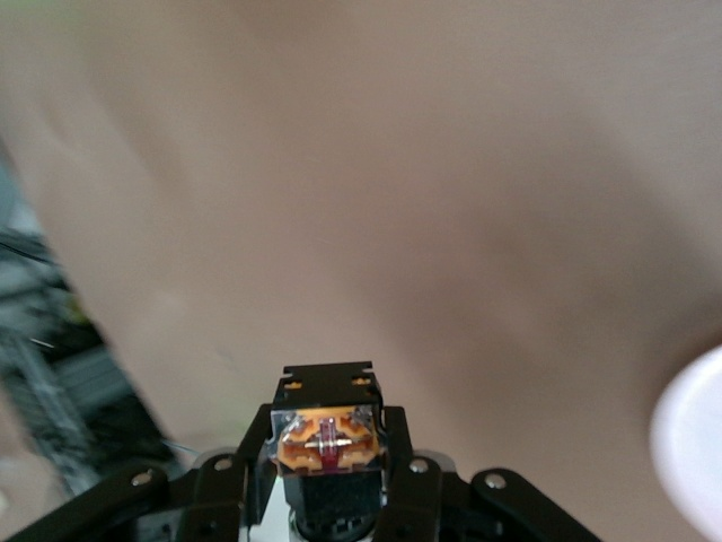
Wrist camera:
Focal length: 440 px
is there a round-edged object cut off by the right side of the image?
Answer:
Yes, a round-edged object is partly visible at the right side.
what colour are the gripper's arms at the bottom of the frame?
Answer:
The gripper's arms are black.
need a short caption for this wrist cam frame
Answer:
A black gripper over a plain beige-brown surface, with a pale round object at the right edge.
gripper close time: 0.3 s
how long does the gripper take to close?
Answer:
0.3 s
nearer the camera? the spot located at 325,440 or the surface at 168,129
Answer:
Going with the spot located at 325,440.
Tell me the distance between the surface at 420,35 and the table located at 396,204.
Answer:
~13.1 cm
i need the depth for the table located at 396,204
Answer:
Somewhere near 37.6 cm.
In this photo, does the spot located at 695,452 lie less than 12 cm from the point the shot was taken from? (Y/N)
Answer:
N
